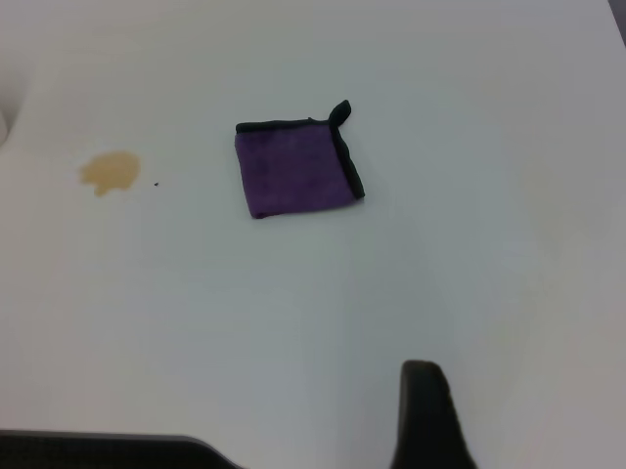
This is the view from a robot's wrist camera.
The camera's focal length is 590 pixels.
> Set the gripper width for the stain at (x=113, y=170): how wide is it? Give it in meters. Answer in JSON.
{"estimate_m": 0.057}
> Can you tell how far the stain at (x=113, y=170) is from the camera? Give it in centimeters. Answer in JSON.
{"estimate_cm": 59.5}
